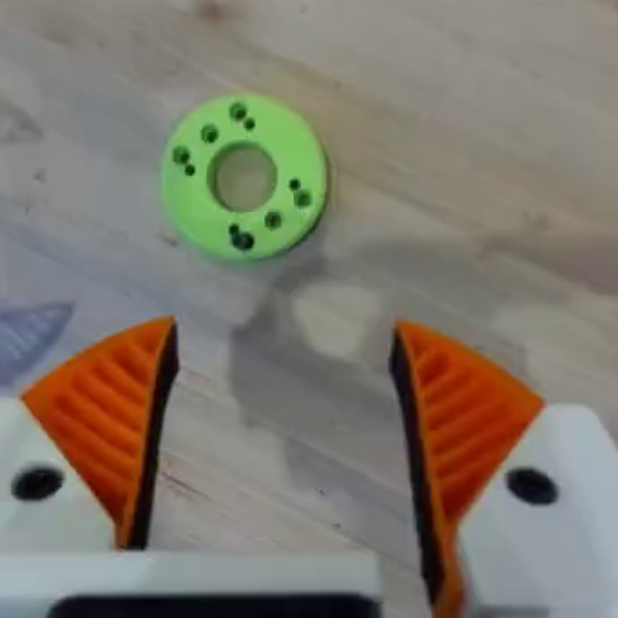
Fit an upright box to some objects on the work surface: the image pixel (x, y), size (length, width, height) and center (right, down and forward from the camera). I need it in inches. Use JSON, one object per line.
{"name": "green round disc", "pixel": [193, 151], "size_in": [3.4, 3.4, 0.8], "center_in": [-1.4, -2.8, 14.2]}

